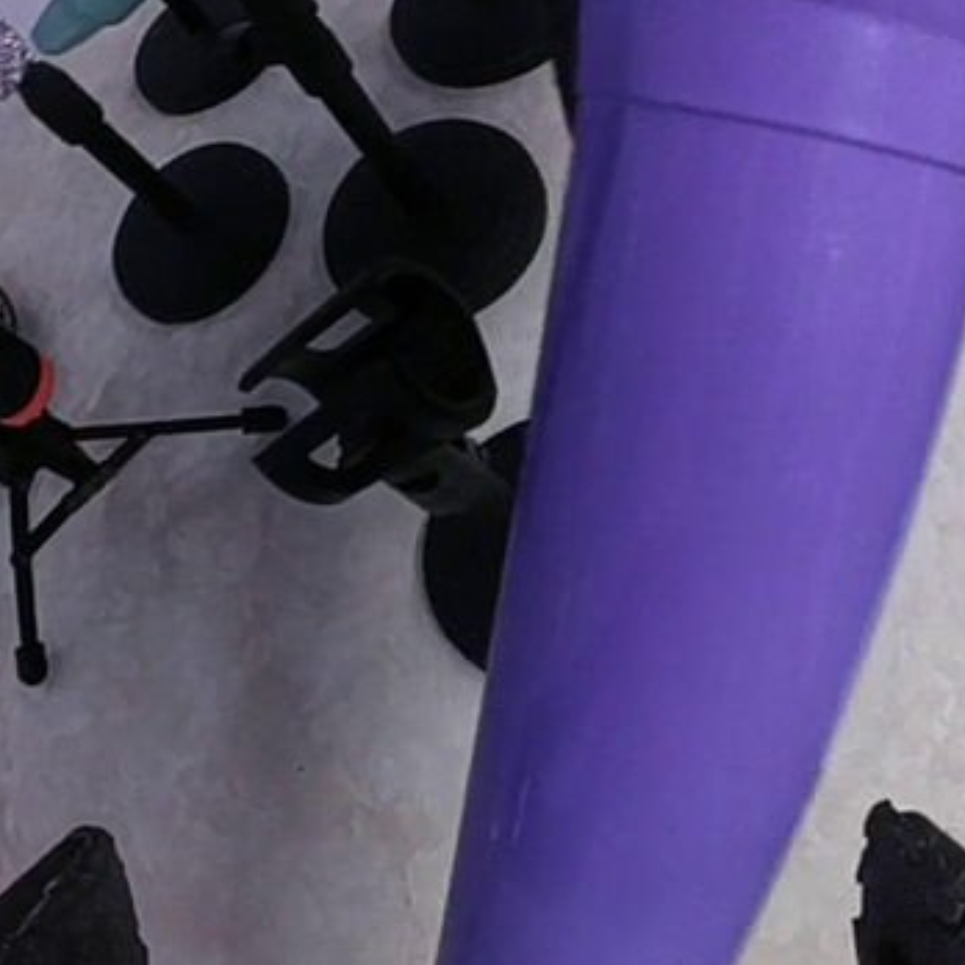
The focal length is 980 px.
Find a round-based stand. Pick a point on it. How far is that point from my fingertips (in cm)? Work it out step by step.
Where the fingertips would meet: at (497, 879), depth ≈ 9.4 cm
Round-based stand: at (178, 275), depth ≈ 50.3 cm
Ahead = object depth − fingertip depth = 50.3 − 9.4 = 40.9 cm
Right of the fingertips ≈ -16.4 cm
Down from the fingertips ≈ -11.4 cm
Distance = √(ahead² + right² + down²) = √(40.9² + (-16.4)² + (-11.4)²) = 45.5 cm
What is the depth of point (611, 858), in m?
0.081
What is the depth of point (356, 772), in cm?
38.3
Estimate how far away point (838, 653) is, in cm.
7.6
